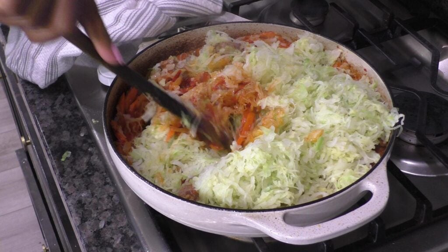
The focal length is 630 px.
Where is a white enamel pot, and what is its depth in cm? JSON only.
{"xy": [271, 219], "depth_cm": 55.4}
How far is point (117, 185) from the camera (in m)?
0.681
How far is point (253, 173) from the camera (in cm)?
62.3
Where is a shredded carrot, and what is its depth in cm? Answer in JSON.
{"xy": [246, 125], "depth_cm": 68.7}
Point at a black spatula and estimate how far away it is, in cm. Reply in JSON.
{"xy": [159, 96], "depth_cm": 60.6}
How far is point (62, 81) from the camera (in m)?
0.812
